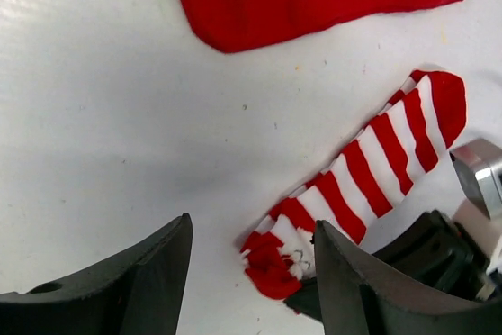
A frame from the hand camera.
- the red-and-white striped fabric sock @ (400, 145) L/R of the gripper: right
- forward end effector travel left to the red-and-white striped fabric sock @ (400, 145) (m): 0.121
